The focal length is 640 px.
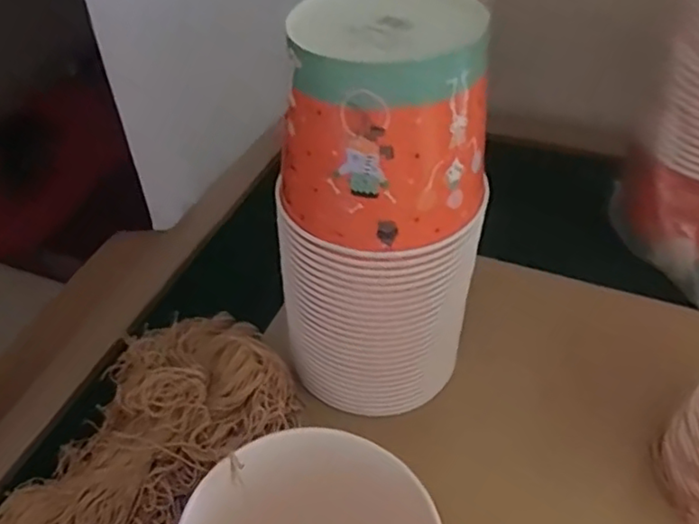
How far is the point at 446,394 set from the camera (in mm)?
753

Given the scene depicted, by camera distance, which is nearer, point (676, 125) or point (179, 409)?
point (179, 409)

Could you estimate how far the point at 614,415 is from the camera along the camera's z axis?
0.811 m

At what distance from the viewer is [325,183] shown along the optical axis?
17.47 inches

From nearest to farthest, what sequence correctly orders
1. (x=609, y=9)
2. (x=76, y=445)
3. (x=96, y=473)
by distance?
(x=96, y=473), (x=76, y=445), (x=609, y=9)

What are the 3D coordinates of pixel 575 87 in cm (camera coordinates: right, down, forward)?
(27.4, -21.1, 83.2)

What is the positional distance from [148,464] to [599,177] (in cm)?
61.2

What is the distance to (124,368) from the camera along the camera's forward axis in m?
0.601

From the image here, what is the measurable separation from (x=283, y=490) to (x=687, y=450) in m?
0.321

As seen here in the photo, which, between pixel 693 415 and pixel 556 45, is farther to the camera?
pixel 556 45

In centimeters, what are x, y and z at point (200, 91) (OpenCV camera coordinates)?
(-32.2, -36.4, 137.8)

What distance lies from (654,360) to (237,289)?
0.706 meters

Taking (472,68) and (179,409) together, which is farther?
(179,409)

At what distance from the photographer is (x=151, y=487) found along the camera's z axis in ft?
1.631

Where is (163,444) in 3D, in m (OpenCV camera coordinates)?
(-0.155, 0.151, 0.510)

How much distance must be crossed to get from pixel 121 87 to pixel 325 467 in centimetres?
105.9

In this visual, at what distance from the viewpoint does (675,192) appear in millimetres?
641

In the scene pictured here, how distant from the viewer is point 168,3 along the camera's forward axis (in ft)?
4.075

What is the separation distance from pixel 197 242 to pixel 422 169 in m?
0.413

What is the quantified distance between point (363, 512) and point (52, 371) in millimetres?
392

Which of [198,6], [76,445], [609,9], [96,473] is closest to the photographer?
[96,473]

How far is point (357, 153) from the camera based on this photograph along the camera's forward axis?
0.417 meters

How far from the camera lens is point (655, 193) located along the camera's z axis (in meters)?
0.652
